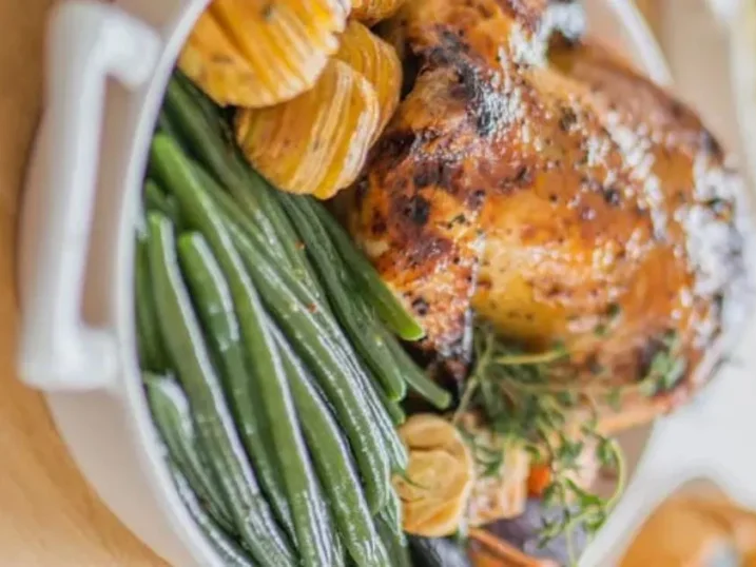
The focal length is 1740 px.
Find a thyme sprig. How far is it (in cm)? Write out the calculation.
Position in the image: (542, 430)
Opposite edges: (478, 329), (600, 525)
Apparent size = √((600 − 478)² + (525 − 329)²) = 231 px
Real size ≈ 7.4 cm
Depth = focal length × real size ÷ apparent size = 1740 × 7.4 ÷ 231 = 55.7 cm
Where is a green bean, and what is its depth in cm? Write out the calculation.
Position in the image: (297, 328)
Opposite edges: (161, 136), (391, 489)
Apparent size = √((391 − 161)² + (489 − 136)²) = 421 px
Real size ≈ 10.8 cm
Depth = focal length × real size ÷ apparent size = 1740 × 10.8 ÷ 421 = 44.6 cm
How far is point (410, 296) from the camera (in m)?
0.489
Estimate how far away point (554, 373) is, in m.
0.565
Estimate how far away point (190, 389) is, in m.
0.408
